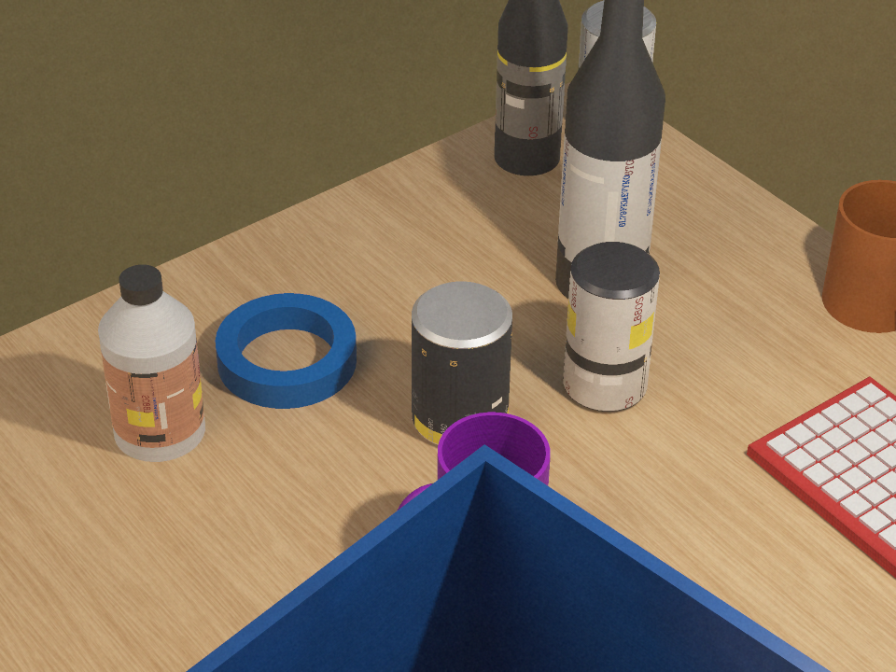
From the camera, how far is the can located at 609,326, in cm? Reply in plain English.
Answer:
Approximately 138 cm.
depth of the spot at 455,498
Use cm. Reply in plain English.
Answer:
Around 108 cm.
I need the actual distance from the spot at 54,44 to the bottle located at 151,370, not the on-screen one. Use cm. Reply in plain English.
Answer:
About 186 cm, straight-line.
